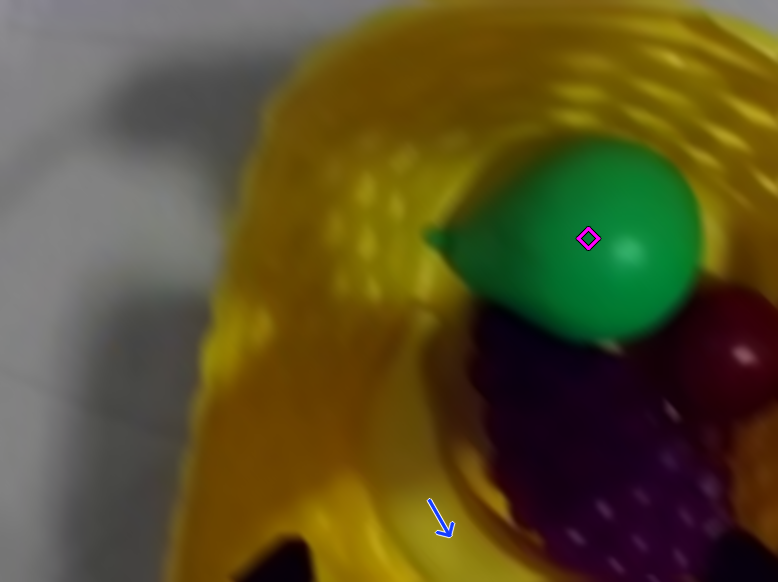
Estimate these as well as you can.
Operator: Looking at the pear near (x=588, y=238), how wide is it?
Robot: 0.069 m
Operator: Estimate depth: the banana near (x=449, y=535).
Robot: 0.237 m
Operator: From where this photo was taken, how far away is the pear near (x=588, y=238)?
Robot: 0.197 m
